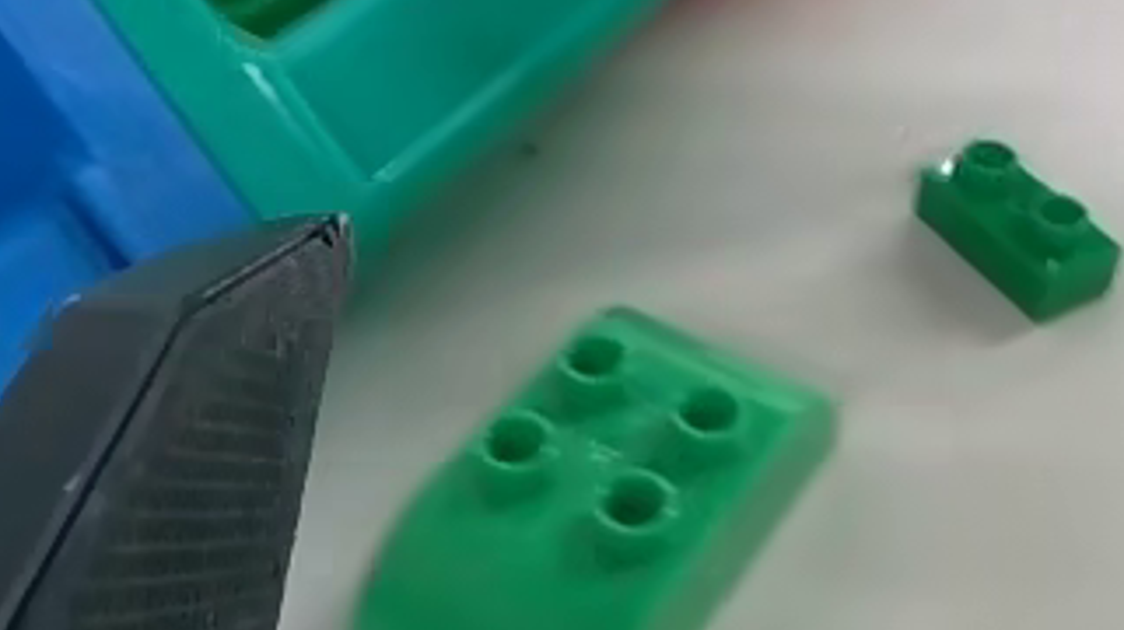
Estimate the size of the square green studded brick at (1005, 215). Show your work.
True size ≈ 3.1 cm
Opposite edges: (945, 162), (1095, 295)
Size in pixels = √((1095 - 945)² + (295 - 162)²) = 200 px
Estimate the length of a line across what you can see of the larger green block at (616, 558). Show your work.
True size ≈ 3.3 cm
Opposite edges: (463, 452), (705, 619)
Size in pixels = √((705 - 463)² + (619 - 452)²) = 294 px
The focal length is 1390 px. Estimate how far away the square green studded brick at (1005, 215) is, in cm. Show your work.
Distance from the camera = focal length · true size / size in pixels = 1390 · 3.1 / 200 = 21.5 cm
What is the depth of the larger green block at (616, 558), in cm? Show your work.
Distance from the camera = focal length · true size / size in pixels = 1390 · 3.3 / 294 = 15.6 cm
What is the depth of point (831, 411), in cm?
17.7
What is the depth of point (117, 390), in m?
0.069
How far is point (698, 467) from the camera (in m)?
0.158
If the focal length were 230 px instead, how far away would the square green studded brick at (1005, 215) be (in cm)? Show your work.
Distance from the camera = focal length · true size / size in pixels = 230 · 3.1 / 200 = 3.6 cm
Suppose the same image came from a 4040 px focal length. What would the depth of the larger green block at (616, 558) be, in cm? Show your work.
Distance from the camera = focal length · true size / size in pixels = 4040 · 3.3 / 294 = 45.3 cm
